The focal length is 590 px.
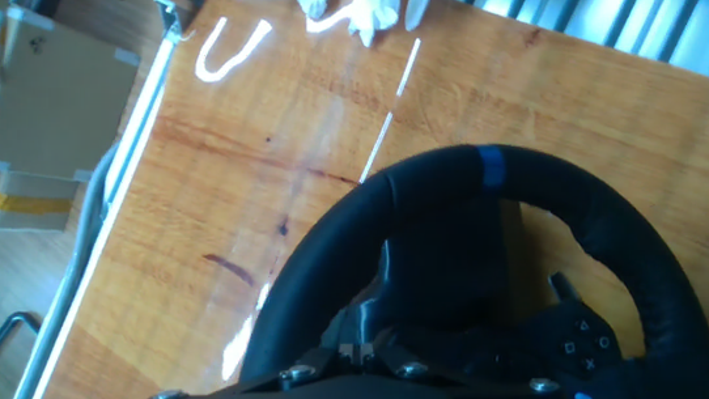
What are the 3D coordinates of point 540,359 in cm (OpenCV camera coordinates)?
(9.8, 8.4, 31.2)

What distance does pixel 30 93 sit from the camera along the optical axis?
1.472 meters

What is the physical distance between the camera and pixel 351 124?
529 mm

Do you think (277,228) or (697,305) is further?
(277,228)

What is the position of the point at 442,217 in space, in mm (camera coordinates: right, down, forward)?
(58, 12, 385)

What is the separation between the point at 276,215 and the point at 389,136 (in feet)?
0.428

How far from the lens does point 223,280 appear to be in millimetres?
571

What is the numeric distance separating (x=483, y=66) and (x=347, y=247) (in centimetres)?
27.8

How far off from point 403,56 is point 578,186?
24.0 cm

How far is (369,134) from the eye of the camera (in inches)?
20.51

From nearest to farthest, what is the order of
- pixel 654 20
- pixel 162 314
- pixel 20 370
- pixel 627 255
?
pixel 627 255, pixel 654 20, pixel 162 314, pixel 20 370

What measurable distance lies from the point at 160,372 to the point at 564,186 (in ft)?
1.461

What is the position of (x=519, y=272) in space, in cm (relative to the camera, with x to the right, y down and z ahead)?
(11.4, 5.0, 40.5)

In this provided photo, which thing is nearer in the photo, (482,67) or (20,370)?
(482,67)

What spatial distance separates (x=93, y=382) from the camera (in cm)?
62.3

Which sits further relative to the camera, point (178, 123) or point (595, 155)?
point (178, 123)

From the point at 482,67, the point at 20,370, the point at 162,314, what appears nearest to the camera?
the point at 482,67

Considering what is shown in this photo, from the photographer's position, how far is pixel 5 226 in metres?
1.638

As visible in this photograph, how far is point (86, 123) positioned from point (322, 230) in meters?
1.569

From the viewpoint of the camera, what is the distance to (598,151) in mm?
443

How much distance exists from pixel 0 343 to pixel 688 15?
2051mm

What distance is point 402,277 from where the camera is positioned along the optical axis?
0.362 metres

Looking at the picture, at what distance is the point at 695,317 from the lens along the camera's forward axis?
330 millimetres
